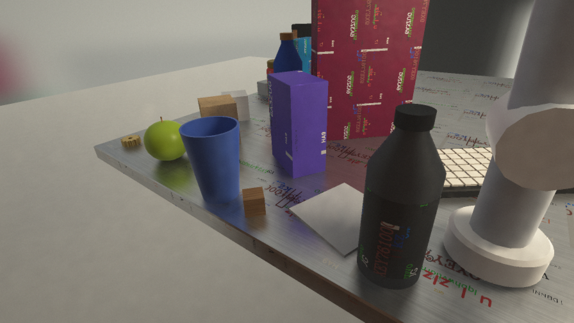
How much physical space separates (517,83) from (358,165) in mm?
281

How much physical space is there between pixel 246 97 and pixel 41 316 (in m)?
1.098

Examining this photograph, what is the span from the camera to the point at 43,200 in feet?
5.419

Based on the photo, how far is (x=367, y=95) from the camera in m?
0.550

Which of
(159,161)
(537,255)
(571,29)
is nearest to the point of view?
(571,29)

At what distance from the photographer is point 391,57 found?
0.522 m

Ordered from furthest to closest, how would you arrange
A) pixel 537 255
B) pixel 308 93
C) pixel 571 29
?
pixel 308 93
pixel 537 255
pixel 571 29

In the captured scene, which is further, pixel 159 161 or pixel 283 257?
pixel 159 161

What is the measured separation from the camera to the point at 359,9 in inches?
18.81

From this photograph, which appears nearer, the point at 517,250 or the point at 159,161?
the point at 517,250

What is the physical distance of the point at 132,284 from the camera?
1.119 meters

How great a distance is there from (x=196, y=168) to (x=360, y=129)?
1.139ft

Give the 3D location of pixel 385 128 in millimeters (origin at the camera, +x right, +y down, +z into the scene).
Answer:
(203, -68, 588)

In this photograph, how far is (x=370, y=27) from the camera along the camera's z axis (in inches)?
19.42

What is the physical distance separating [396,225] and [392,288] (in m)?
0.077

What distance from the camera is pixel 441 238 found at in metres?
0.333

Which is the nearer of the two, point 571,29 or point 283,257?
point 571,29

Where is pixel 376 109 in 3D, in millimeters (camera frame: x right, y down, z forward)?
(177, -104, 566)

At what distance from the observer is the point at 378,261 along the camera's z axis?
0.267 metres

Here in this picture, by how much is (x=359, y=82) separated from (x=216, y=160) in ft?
1.047

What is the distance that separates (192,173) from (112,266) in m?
1.008

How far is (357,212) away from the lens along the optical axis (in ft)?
1.228

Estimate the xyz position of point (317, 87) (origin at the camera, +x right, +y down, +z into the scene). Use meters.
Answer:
(0.043, -0.106, 0.406)
